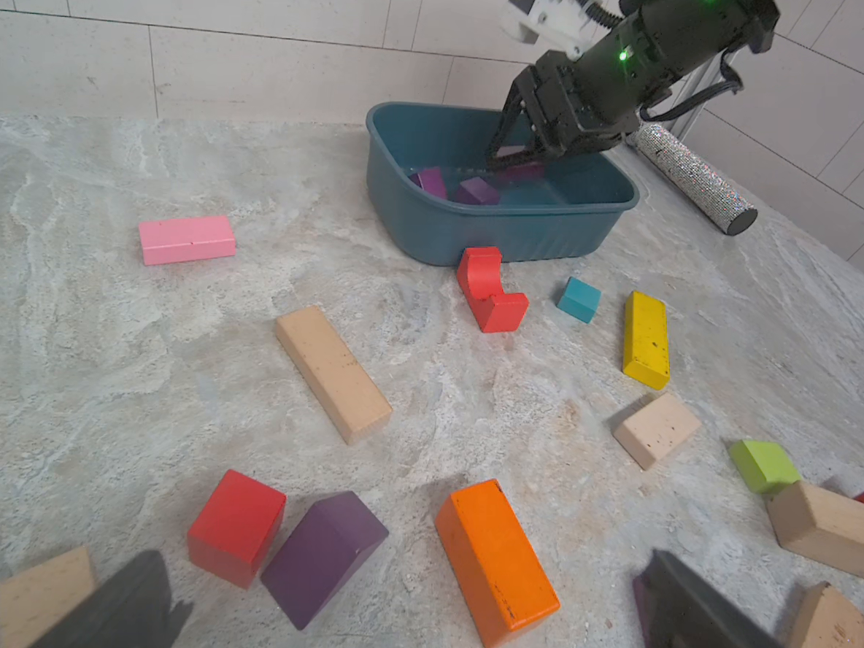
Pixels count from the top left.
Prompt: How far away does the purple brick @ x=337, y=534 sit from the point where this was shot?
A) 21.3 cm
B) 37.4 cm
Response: A

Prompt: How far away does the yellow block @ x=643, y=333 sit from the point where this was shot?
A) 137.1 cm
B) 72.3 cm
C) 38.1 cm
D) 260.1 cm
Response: C

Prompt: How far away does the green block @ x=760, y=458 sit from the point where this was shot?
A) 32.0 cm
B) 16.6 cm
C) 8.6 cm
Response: A

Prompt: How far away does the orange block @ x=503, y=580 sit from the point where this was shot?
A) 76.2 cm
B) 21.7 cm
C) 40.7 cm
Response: B

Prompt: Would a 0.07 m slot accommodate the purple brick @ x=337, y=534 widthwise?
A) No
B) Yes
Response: B

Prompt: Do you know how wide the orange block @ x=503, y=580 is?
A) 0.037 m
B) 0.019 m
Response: A

